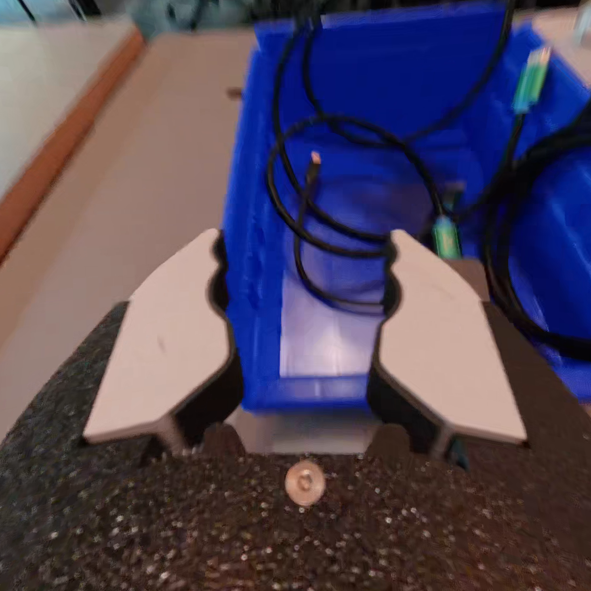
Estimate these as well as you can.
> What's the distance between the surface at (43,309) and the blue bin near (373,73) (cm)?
The distance is about 35.1 cm.
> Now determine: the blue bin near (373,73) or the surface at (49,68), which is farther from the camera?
The surface at (49,68) lies farther out.
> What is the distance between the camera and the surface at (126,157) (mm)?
Estimated at 352 mm.
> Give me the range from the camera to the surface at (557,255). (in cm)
Roughly 20.4 cm.
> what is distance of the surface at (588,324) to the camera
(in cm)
18.6 cm from the camera.
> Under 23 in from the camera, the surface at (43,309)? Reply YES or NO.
YES
